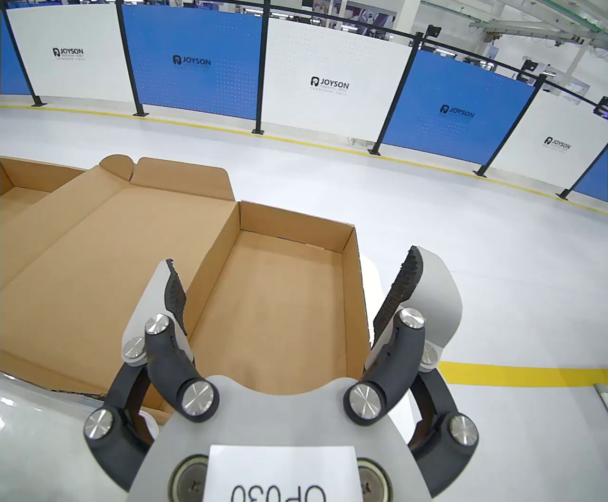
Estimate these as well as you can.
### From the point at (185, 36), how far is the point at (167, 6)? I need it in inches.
roughly 10.1 inches

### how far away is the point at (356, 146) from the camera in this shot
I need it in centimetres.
roughly 268.5 centimetres

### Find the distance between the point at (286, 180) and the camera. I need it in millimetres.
roughly 1890 millimetres

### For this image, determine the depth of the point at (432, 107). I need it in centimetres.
roughly 229.9 centimetres

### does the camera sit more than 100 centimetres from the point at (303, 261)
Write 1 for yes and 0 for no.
0

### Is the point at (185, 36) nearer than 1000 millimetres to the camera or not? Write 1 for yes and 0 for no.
0

